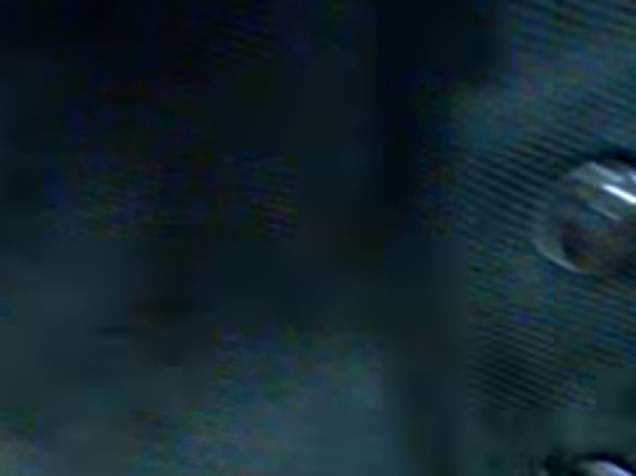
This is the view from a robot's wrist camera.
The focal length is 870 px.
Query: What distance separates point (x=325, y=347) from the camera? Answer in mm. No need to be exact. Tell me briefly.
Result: 118 mm from the camera.
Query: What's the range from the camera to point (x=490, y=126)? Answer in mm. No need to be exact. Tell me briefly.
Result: Depth: 103 mm.
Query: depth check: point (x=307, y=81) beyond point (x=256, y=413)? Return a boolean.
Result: false
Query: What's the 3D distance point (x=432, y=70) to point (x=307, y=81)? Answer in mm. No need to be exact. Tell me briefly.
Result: It's about 14 mm.
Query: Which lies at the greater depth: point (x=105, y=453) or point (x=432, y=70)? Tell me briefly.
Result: Farther: point (x=105, y=453)
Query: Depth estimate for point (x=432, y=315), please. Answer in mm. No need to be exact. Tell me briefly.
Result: Estimated at 117 mm.
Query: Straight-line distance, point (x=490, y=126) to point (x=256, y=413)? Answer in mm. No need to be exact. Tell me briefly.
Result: Roughly 51 mm.
